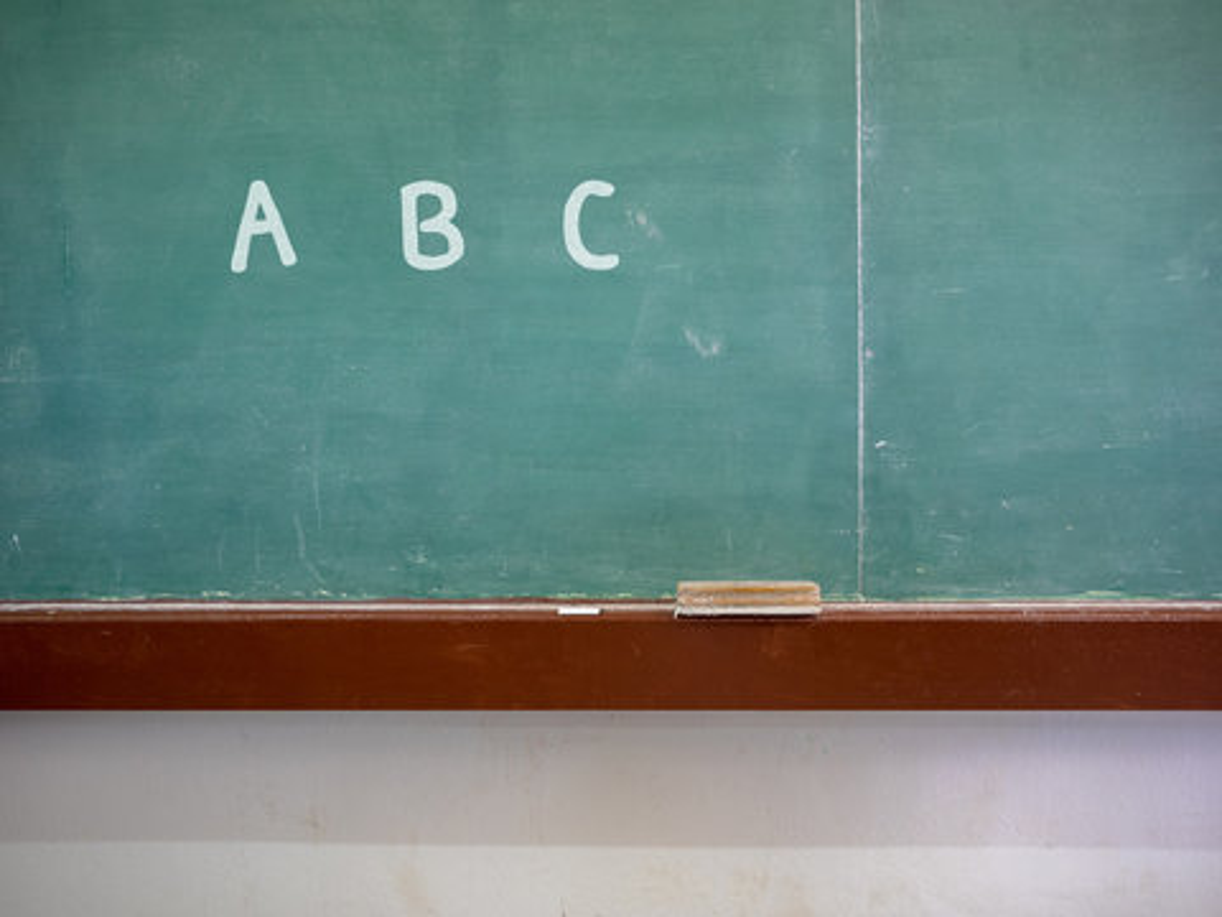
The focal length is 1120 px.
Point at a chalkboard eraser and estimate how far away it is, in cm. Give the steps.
Location: (749, 599)
Opposite edges: (678, 599), (821, 599)
Size in pixels = 821 - 678 = 143 px
True size: about 13.5 cm
Depth = focal length * true size / size in pixels = 1120 * 13.5 / 143 = 105.7 cm
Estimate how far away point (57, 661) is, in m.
1.084
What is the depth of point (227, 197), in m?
1.099
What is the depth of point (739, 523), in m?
1.085
